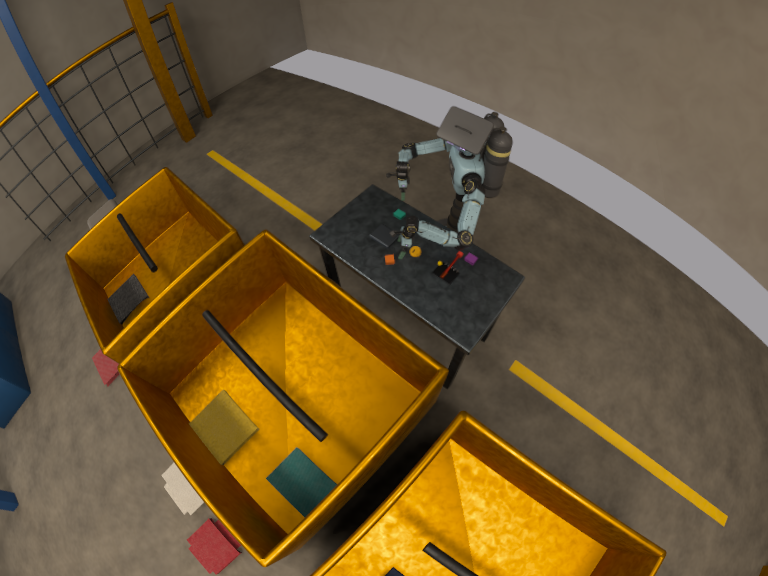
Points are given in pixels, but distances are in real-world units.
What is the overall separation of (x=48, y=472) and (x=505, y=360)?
4.36m

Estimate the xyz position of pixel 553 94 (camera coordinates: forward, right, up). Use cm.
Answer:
(363.6, 204.8, 233.8)

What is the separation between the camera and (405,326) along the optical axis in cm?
283.4

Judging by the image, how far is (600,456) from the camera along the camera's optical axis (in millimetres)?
2191

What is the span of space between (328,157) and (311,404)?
9.052ft

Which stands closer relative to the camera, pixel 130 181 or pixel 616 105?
pixel 616 105

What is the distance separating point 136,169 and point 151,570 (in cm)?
490.3

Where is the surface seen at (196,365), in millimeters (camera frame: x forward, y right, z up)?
(2622, -1512, -625)

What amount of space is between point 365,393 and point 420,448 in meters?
0.55

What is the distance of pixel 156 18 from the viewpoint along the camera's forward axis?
10.071ft

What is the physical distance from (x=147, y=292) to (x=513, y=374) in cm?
336.5

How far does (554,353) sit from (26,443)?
5.20 m

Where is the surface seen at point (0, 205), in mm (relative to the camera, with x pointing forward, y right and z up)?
(2940, -5357, 1153)

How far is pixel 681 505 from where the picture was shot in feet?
6.10

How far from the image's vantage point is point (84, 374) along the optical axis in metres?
2.64

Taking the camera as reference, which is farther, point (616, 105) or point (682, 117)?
point (616, 105)

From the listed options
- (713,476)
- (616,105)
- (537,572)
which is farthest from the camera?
(616,105)

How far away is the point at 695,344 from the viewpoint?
8.427ft

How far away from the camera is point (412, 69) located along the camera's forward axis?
4.80 metres

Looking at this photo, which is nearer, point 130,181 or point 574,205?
point 574,205

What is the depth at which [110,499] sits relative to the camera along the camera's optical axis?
2056 mm

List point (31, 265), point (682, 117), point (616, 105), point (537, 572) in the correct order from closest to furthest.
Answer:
point (537, 572) → point (682, 117) → point (616, 105) → point (31, 265)

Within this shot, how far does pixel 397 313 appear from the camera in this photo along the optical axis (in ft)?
9.50
